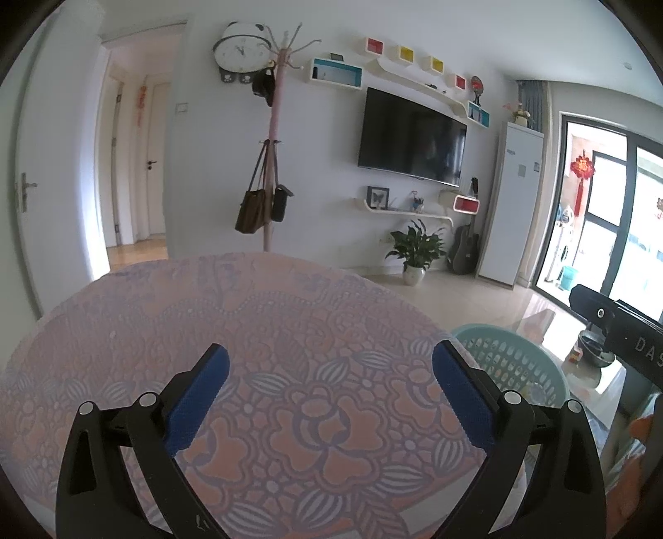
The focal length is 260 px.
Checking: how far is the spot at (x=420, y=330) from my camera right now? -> around 27 cm
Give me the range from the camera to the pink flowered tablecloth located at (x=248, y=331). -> around 24 cm
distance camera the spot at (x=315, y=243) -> around 184 cm
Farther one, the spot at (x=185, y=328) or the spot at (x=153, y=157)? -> the spot at (x=153, y=157)
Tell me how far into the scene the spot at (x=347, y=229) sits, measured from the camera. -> around 188 cm
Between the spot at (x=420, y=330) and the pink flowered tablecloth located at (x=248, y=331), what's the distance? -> around 18 cm
